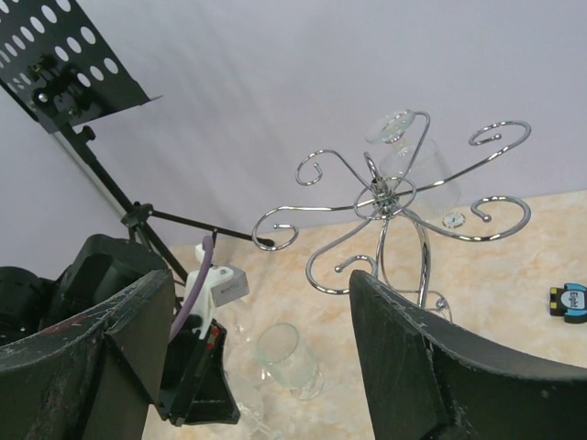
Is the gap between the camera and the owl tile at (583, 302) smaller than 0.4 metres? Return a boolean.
false
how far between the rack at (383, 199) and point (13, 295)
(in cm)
The distance is about 31.5 centimetres.
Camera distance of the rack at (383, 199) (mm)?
Close to 363 millimetres.
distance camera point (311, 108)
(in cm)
Around 74.1 centimetres.
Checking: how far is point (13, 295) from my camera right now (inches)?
It's about 11.4 inches away.
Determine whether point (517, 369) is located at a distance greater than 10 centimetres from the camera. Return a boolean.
false
